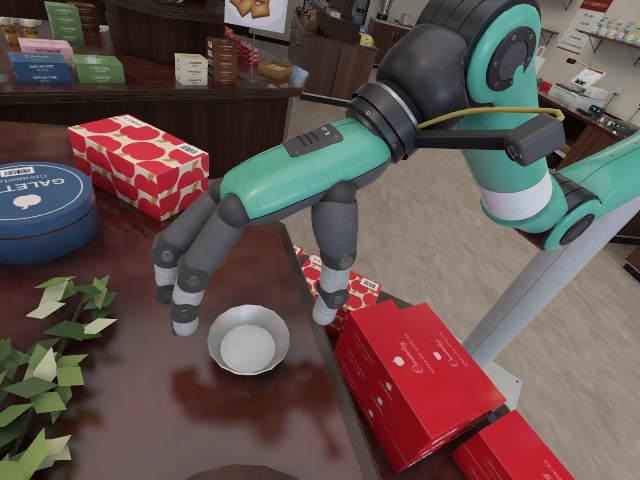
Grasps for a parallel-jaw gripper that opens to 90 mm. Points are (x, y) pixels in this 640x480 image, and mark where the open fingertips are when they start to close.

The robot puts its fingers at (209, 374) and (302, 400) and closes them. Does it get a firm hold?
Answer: No

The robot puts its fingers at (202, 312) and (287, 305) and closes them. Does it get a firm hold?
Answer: No

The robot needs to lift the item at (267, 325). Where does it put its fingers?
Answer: [[200, 341], [295, 349]]

